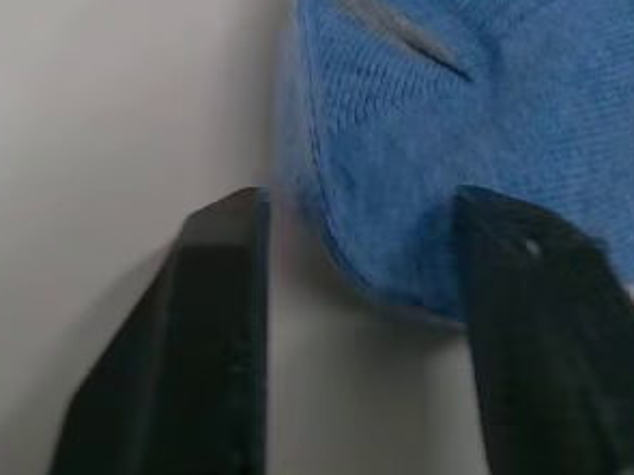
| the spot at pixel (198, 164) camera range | 110 mm |
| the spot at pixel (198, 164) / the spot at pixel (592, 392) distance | 61 mm |
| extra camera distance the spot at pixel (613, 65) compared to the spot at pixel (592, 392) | 55 mm |
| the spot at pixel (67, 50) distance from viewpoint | 114 mm |
